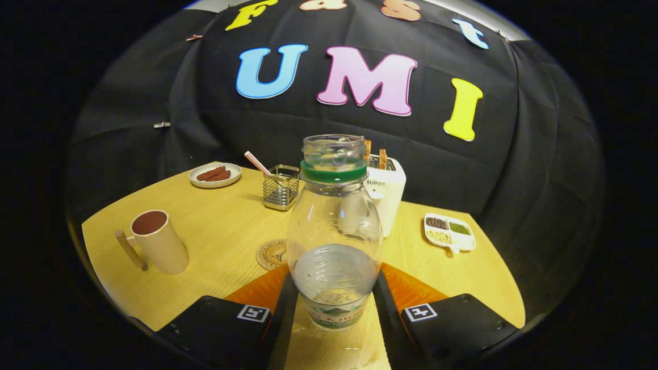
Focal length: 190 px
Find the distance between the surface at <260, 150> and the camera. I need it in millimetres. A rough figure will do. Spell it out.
Seven hundred fifty-two millimetres
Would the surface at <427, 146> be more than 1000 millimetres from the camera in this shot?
No
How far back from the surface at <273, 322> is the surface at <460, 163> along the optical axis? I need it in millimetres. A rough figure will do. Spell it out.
Five hundred fifty-six millimetres
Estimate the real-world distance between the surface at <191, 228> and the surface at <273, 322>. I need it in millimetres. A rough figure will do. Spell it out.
Three hundred ninety-three millimetres
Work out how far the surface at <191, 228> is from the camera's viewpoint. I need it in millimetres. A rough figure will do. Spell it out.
Three hundred twenty-eight millimetres
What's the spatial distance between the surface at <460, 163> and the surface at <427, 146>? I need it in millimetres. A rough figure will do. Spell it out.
One hundred eighty-one millimetres
